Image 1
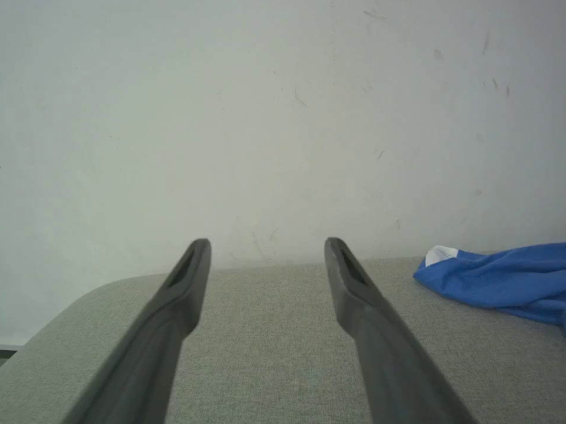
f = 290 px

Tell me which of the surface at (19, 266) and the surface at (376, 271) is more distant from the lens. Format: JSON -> {"value": "surface at (19, 266)"}
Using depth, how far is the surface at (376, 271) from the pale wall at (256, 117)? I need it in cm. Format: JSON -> {"value_cm": 27.4}
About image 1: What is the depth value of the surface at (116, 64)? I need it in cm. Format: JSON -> {"value_cm": 41.8}
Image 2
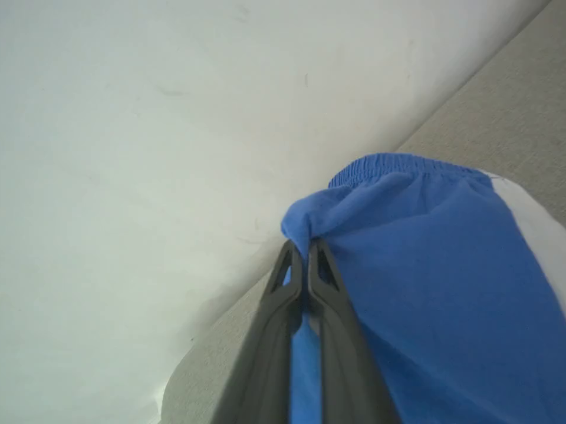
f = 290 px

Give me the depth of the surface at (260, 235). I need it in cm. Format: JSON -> {"value_cm": 45.5}
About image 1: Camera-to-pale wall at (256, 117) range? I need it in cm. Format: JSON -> {"value_cm": 43.0}
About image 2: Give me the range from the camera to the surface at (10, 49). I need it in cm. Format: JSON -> {"value_cm": 19.8}
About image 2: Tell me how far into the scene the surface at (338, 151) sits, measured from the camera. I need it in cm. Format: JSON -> {"value_cm": 40.5}
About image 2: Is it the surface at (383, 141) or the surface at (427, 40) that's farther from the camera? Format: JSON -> {"value": "surface at (383, 141)"}
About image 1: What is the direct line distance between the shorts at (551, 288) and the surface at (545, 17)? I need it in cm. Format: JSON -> {"value_cm": 34.3}
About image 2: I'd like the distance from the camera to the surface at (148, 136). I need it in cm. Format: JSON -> {"value_cm": 28.0}
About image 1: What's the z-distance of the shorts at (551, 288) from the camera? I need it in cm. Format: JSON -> {"value_cm": 26.4}
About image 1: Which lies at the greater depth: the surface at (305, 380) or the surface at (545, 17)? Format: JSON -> {"value": "surface at (545, 17)"}
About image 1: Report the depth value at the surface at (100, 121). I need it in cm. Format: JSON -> {"value_cm": 45.8}
